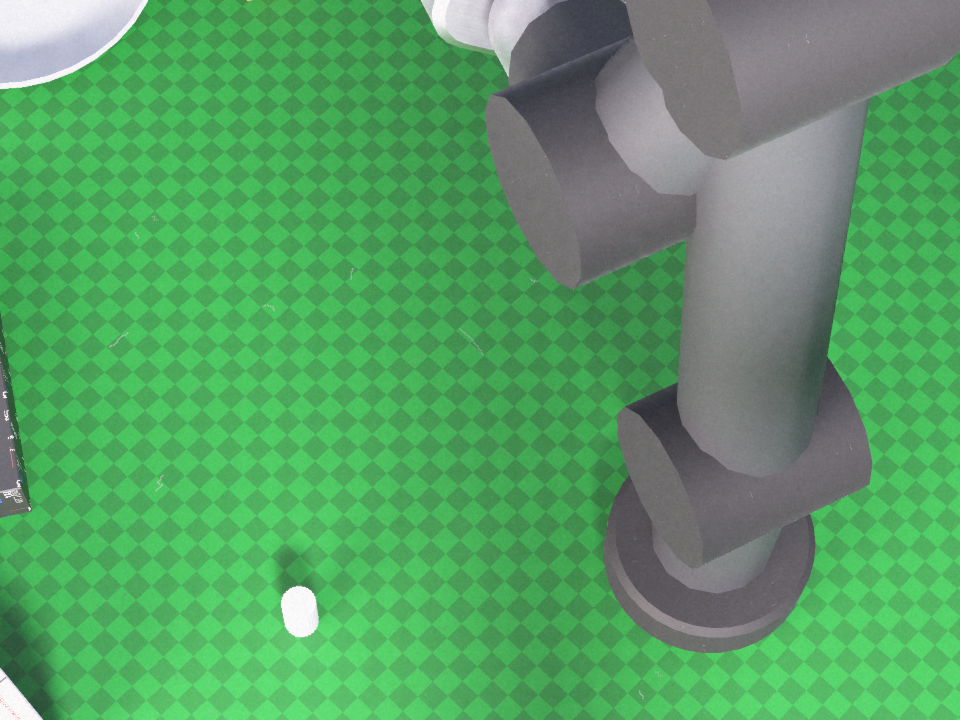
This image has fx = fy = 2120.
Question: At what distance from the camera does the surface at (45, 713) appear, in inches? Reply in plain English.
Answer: It's about 43.7 in away.

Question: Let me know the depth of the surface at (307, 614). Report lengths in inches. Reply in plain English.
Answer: Depth: 43.5 in.

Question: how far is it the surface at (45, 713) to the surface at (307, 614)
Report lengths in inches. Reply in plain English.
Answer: I'd say 5.8 in.

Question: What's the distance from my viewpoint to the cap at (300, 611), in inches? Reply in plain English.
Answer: 43.5 in.

